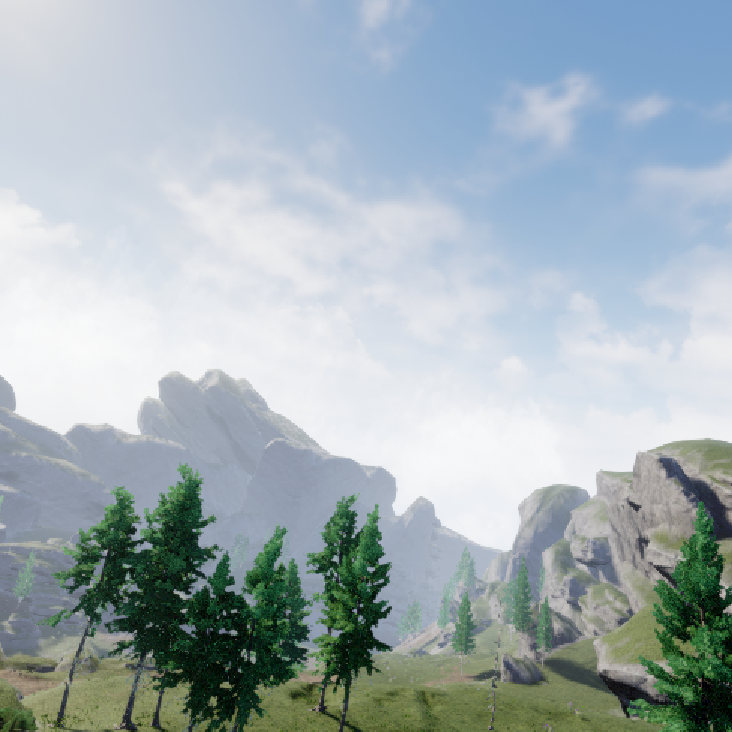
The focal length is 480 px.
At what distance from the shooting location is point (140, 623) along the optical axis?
25705mm

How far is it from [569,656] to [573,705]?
15.5 meters

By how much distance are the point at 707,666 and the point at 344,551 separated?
21285 mm

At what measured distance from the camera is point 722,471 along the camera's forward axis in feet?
222

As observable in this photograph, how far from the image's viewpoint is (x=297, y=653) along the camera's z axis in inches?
1743

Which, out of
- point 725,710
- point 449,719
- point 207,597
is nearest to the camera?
point 725,710

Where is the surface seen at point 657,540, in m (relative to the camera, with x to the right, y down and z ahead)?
(42.02, 25.40, 69.86)

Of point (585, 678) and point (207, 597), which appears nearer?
point (207, 597)

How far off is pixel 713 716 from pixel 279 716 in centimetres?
2406

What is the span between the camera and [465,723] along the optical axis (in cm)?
3479

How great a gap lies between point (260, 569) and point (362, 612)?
9037 millimetres

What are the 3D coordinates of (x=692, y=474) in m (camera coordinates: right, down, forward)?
(48.05, 16.25, 71.07)

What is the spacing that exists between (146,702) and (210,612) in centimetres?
1359

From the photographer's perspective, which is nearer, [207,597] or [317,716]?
[207,597]

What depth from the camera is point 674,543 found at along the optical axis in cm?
6715

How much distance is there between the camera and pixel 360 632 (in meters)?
30.5

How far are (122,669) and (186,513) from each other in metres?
44.4

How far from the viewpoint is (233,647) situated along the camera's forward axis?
80.5 feet

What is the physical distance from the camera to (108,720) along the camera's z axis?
28.5 meters

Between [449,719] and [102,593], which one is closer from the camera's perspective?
[102,593]

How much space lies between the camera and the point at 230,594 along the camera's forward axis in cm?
2524

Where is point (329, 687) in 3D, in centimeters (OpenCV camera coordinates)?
(-298, 2606, 3965)

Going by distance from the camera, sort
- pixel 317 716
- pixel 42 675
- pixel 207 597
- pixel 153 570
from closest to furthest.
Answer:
pixel 207 597 → pixel 153 570 → pixel 317 716 → pixel 42 675
